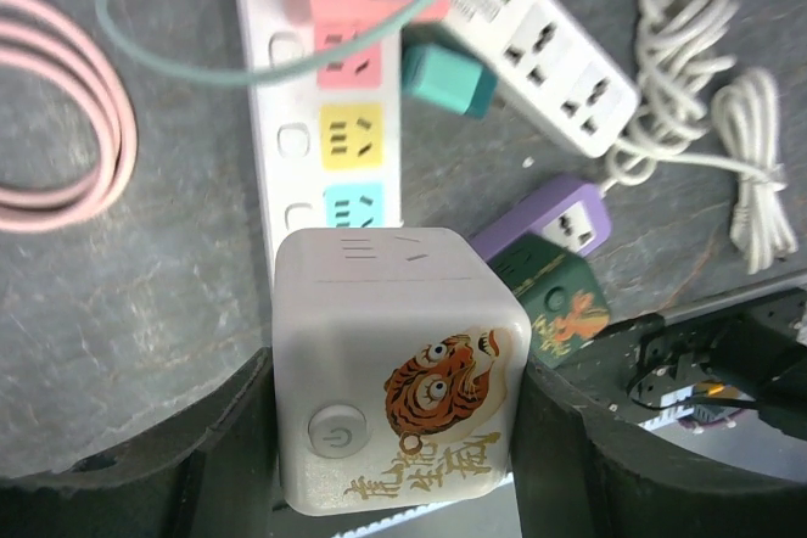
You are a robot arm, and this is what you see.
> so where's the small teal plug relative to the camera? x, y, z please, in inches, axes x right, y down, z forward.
(0.8, -4.5, 10.9)
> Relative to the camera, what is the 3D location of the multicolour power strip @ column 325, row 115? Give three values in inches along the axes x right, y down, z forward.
(-1.7, -3.7, 10.8)
